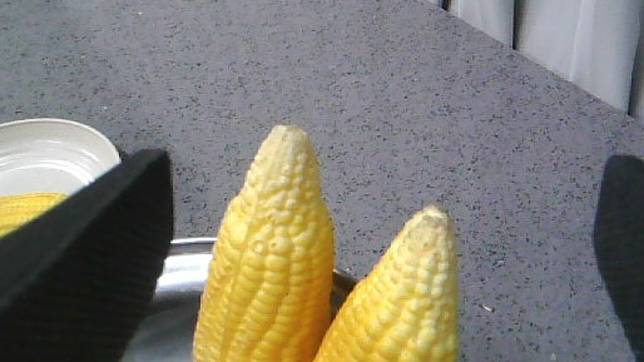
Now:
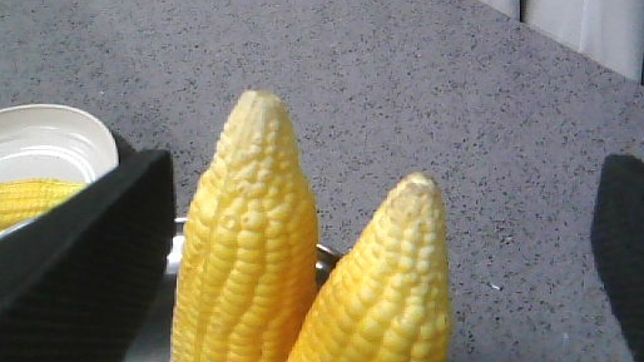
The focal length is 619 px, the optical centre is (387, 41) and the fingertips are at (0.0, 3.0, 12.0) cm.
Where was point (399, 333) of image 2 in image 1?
[413, 353]
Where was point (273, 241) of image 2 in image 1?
[297, 264]
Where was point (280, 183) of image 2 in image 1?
[304, 211]
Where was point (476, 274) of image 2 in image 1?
[469, 296]
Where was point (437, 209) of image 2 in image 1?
[450, 240]
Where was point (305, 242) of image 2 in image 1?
[324, 266]
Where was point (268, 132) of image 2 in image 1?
[296, 164]
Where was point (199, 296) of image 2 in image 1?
[226, 314]
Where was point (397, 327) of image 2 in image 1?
[412, 347]
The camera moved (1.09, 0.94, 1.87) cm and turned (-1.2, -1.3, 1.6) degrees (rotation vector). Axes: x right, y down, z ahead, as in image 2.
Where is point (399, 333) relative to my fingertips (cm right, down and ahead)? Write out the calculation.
In image 1: (413, 353)
Lens distortion: small
With the camera's turn undone = (413, 353) rotated by (1.2, 1.3, -1.6) degrees = (435, 336)
Parallax in x = 435 − 399 = 36 px
Pixels from centre = 435 − 387 = 48 px
Depth = (focal length × move right − pixels from centre × move ahead) / parallax = (619 × 1.09 − 48 × 1.87) / 36 = (674.71 − 89.76) / 36 = 584.95 / 36 = 16.2 cm
Right of the camera = (x − centre x) × depth / focal length = (399 − 387) × 16.2 / 619 = 0.3 cm
Down from the camera = (y − centre y) × depth / focal length = (333 − 41) × 16.2 / 619 = 7.6 cm
Offset = (right, down, depth) − fingertips = (0.3, 7.6, 16.2) − (0.0, 3.0, 12.0) = (0.3, 4.6, 4.2) cm
Would closing now pinch that exact spot? no
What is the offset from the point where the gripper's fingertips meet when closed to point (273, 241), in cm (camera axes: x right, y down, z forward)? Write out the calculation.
In image 1: (297, 264)
Lens distortion: small
With the camera's turn undone = (297, 264) rotated by (1.2, 1.3, -1.6) degrees = (318, 251)
Parallax in x = 318 − 273 = 45 px
Pixels from centre = 318 − 387 = -69 px
Depth = (focal length × move right − pixels from centre × move ahead) / parallax = (619 × 1.09 − (-69) × 1.87) / 45 = (674.71 − (-129.03)) / 45 = 803.74 / 45 = 17.9 cm
Right of the camera = (x − centre x) × depth / focal length = (273 − 387) × 17.9 / 619 = -3.3 cm
Down from the camera = (y − centre y) × depth / focal length = (241 − 41) × 17.9 / 619 = 5.8 cm
Offset = (right, down, depth) − fingertips = (-3.3, 5.8, 17.9) − (0.0, 3.0, 12.0) = (-3.3, 2.8, 5.9) cm
Would closing now pinch that exact spot? no
